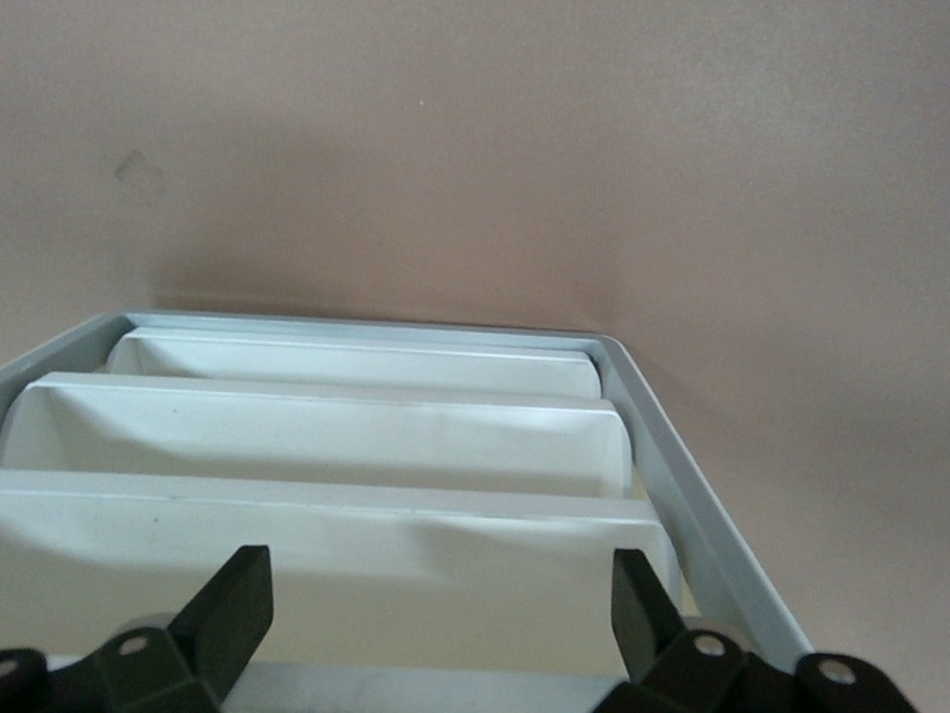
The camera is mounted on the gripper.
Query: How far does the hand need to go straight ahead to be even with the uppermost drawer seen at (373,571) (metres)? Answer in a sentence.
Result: Projected onto the approach axis, the distance from the fingertips to the uppermost drawer seen at (373,571) comes to 0.032 metres.
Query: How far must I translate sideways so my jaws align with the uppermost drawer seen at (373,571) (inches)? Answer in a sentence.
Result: The arm's lateral step to align the jaws with the uppermost drawer seen at (373,571) is 1.0 inches to the left.
